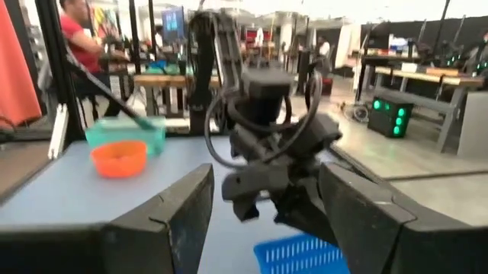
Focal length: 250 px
### What side-to-side motion aligns the claw with the blue tray at (299,254)? Reply in plain English.
Seen from the wrist camera, the blue tray at (299,254) is offset from the fingertips by 6.4 centimetres to the right.

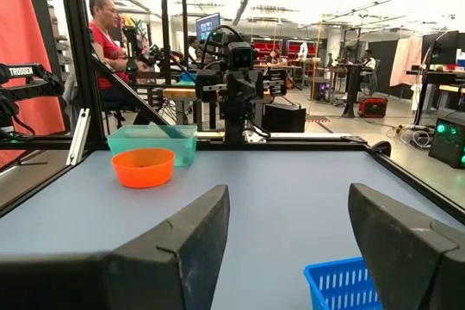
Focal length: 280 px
### What side-to-side motion aligns the claw with the blue tray at (343,289)? Reply in plain English.
Seen from the wrist camera, the blue tray at (343,289) is offset from the fingertips by 7.1 centimetres to the right.

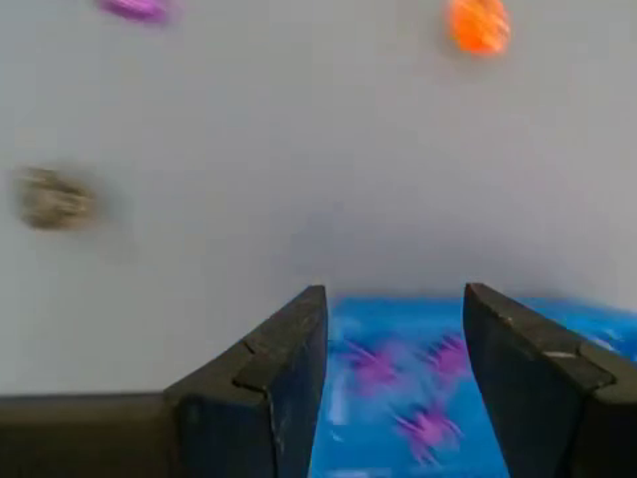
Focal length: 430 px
### What side-to-side motion aligns the claw with the purple decoration at (429,430)? Reply in plain English.
Seen from the wrist camera, the purple decoration at (429,430) is offset from the fingertips by 2.6 centimetres to the right.

